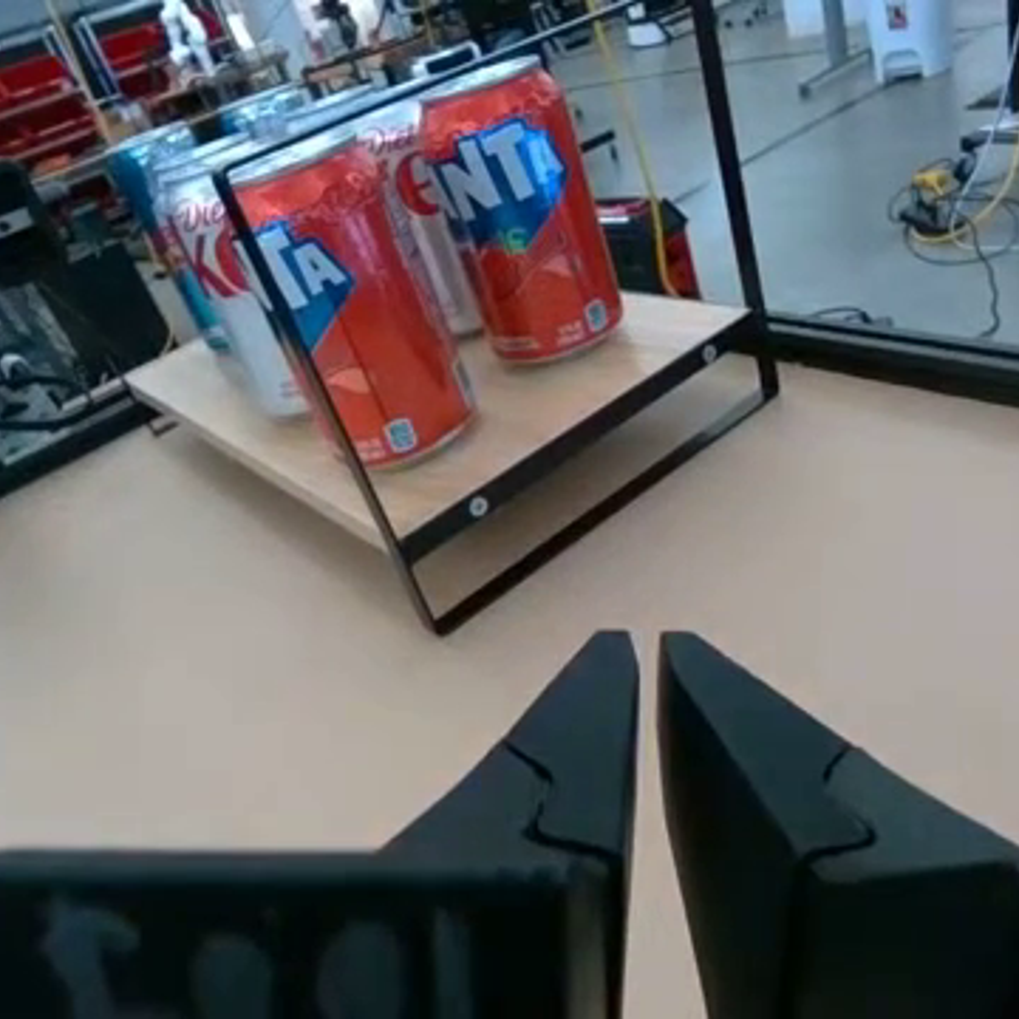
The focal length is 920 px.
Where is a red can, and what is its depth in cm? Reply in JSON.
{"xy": [502, 145], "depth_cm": 37.1}
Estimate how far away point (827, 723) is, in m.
0.264
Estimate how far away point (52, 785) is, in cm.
34.1
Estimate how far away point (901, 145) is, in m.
3.417
